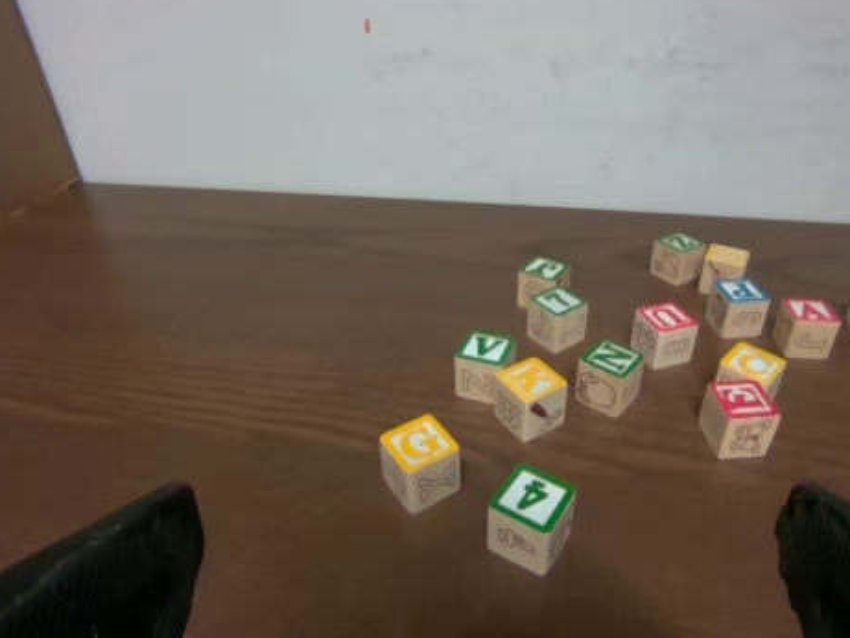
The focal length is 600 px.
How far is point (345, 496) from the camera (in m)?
0.301
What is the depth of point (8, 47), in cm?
57.1
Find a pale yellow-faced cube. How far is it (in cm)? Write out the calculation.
Pixel: (531, 388)
Endpoints: (495, 415), (565, 381)
Apparent size = √((565 − 495)² + (415 − 381)²) = 78 px
True size ≈ 4.6 cm
Depth = focal length × true size ÷ apparent size = 600 × 4.6 ÷ 78 = 35.4 cm
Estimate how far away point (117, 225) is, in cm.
57.4
